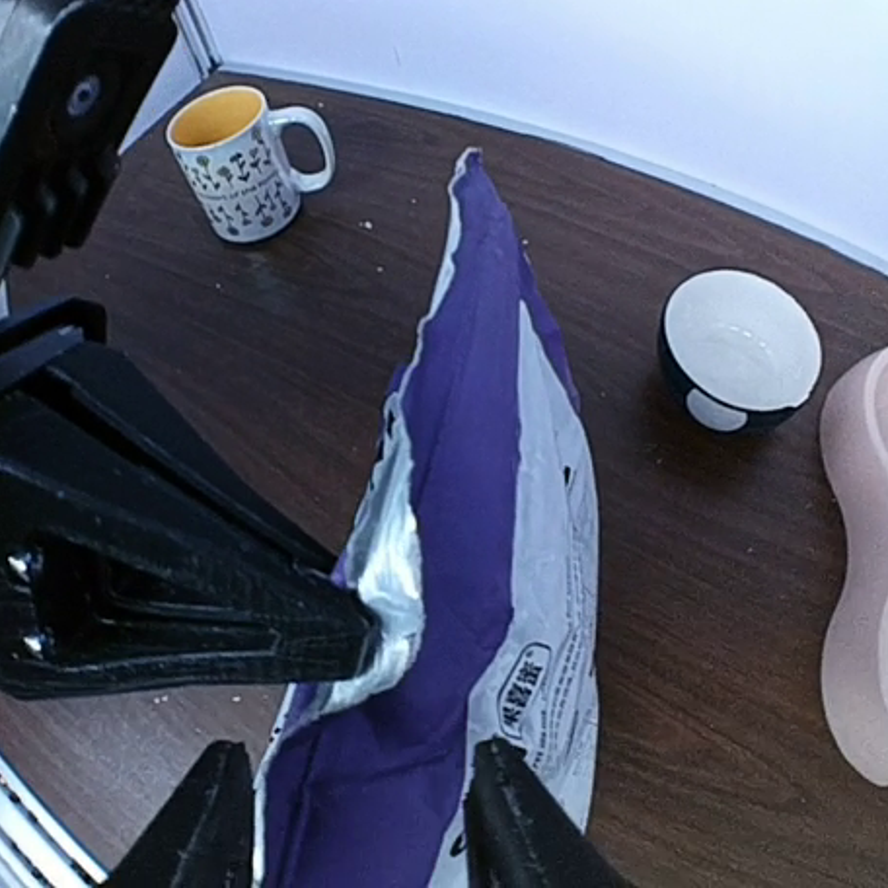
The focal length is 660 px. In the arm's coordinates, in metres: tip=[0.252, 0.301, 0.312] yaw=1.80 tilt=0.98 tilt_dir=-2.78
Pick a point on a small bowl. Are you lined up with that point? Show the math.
Small bowl: at (739, 343)
Spot straight below the gripper: (384, 772)
Gap right in the picture ~ 0.223 m
Gap up in the picture ~ 0.253 m
Picture right, in the arm's axes = (cos(yaw), sin(yaw)) = (cos(1.80), sin(1.80)) = (-0.227, 0.974)
Picture up, in the arm's axes = (-sin(yaw), cos(yaw)) = (-0.974, -0.227)
Move = gap right * picture right + gap up * picture up = 0.223 * (-0.227, 0.974) + 0.253 * (-0.974, -0.227) = (-0.297, 0.160) m
Goal = tip + move = (0.252, 0.301) + (-0.297, 0.160) = (-0.045, 0.461) m
Length of the move = sqrt((-0.297)**2 + 0.160**2) = 0.337 m
Lined up (within 0.02 m)? 0.337 >= 0.02, so no
